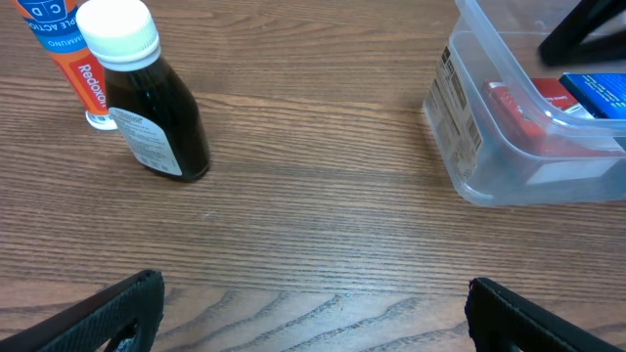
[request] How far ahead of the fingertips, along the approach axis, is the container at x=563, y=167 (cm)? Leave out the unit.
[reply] 10.1
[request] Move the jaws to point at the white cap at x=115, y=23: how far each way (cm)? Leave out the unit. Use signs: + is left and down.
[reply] [+8.5, -7.2]
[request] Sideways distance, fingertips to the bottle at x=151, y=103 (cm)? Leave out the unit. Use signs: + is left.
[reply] +8.4
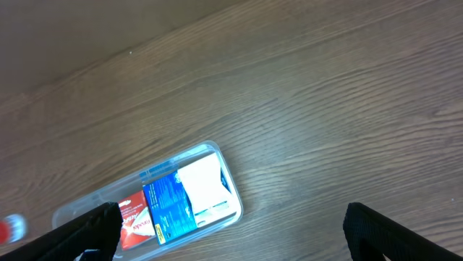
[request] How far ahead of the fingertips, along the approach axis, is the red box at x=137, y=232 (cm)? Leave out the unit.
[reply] 24.3
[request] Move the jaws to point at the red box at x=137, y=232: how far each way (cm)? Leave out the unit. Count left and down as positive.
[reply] [+17.2, +28.2]
